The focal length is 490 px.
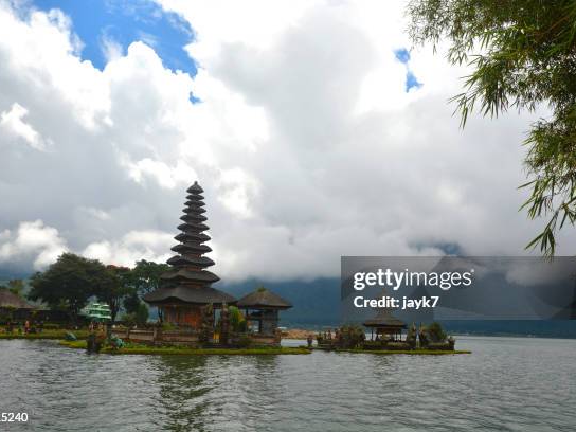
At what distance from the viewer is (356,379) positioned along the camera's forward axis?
26088 millimetres

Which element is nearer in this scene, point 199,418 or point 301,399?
point 199,418

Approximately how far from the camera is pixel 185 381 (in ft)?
70.0

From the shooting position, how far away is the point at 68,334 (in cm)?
4673

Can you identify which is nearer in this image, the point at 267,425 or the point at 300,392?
the point at 267,425

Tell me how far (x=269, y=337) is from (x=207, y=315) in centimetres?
699

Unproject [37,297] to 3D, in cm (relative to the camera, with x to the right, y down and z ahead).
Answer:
(-3645, 1179, 7041)

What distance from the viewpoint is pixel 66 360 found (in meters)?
28.7

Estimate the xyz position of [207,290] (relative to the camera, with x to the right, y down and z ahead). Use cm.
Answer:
(-917, 845, 5493)

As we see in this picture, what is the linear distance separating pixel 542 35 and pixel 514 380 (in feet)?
92.6

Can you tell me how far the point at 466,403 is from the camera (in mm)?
19454

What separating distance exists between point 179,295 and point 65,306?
1282 inches

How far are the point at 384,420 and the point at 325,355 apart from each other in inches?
1306

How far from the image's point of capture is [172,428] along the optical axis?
40.6ft

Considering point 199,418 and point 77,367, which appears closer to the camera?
point 199,418

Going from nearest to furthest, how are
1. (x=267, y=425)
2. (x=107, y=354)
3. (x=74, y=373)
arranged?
(x=267, y=425), (x=74, y=373), (x=107, y=354)

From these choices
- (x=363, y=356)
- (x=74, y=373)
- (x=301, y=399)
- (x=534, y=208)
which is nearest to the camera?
(x=534, y=208)

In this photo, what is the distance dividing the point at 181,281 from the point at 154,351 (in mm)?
17725

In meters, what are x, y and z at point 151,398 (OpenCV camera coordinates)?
(-4.64, 6.22, 16.53)

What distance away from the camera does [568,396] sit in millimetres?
24186

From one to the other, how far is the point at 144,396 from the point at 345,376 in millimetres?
13725

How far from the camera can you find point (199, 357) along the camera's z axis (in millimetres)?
35523

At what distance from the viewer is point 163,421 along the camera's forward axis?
13033 millimetres
